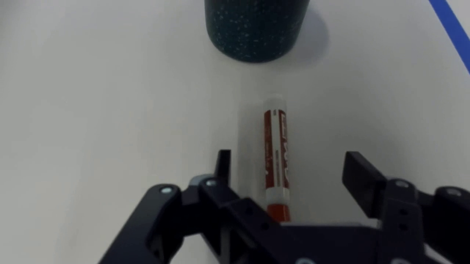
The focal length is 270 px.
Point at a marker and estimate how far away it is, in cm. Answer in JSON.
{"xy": [276, 164], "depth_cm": 20.1}
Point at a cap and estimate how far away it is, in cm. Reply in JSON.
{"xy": [278, 210], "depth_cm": 18.4}
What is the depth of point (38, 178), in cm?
19.1
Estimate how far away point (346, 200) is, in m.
0.201
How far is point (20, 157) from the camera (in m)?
0.197
